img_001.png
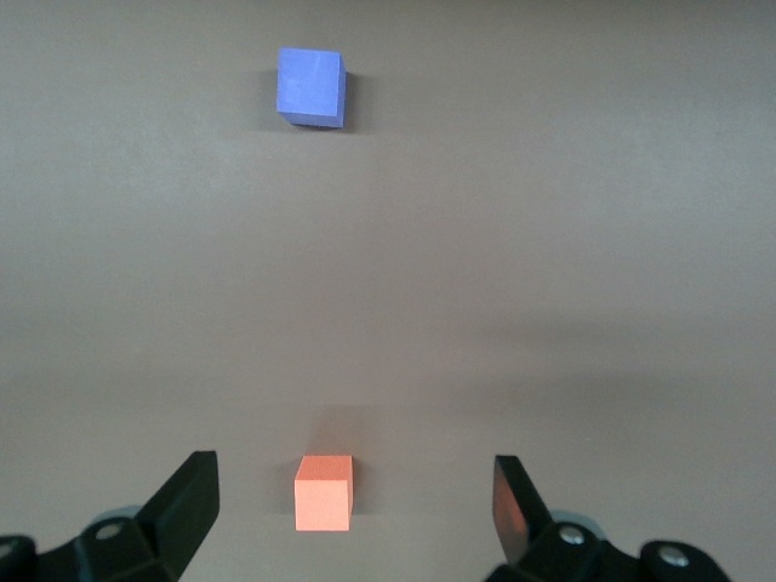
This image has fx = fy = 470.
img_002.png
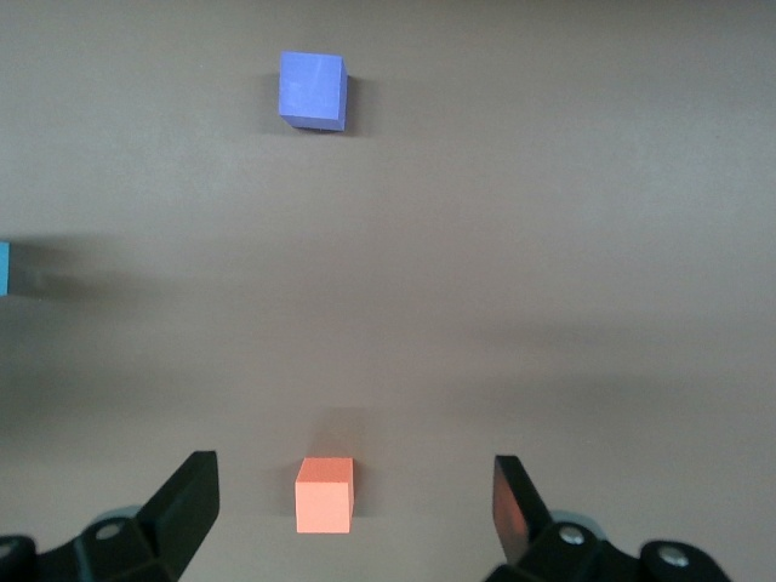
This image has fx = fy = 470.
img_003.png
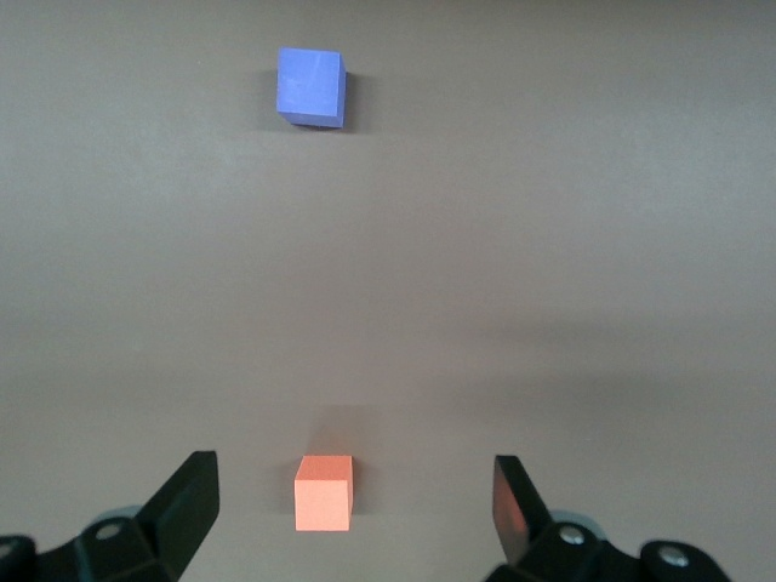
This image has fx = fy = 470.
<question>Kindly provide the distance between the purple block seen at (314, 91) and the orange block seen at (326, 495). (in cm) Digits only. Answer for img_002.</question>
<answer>43.4</answer>
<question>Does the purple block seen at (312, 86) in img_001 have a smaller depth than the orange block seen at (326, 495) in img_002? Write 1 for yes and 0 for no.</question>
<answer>1</answer>
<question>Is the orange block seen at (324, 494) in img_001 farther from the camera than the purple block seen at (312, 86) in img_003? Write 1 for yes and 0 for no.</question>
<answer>1</answer>
